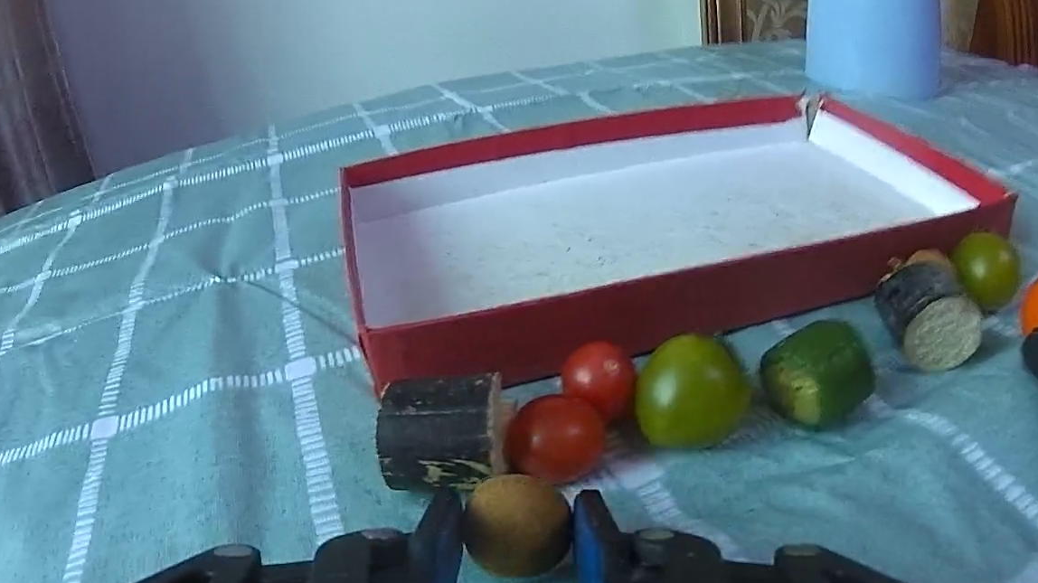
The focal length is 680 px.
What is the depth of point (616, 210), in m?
0.353
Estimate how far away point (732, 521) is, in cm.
16.7
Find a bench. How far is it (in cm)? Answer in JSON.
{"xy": [89, 402], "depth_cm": 25.1}
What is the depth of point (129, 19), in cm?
101.1
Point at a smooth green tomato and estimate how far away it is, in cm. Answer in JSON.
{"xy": [692, 390], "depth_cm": 18.9}
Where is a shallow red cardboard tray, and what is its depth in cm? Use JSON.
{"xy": [685, 312], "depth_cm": 24.1}
